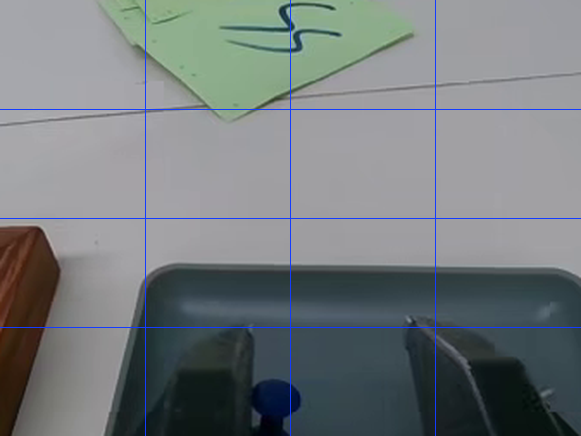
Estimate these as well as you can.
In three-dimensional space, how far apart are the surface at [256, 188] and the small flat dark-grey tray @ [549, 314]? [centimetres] 8.6 centimetres.
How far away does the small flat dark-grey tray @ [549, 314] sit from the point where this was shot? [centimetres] 15.8 centimetres.
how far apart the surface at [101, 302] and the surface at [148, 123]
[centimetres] 7.6 centimetres.
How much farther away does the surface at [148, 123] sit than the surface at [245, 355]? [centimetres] 13.8 centimetres.
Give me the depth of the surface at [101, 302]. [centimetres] 16.7 centimetres.
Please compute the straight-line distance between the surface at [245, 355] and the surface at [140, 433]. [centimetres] 2.0 centimetres.
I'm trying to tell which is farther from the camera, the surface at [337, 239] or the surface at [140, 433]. The surface at [337, 239].
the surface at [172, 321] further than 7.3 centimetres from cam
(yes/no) Yes.
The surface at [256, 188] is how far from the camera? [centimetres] 19.8 centimetres.
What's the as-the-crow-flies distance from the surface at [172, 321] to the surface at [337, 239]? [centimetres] 5.1 centimetres.
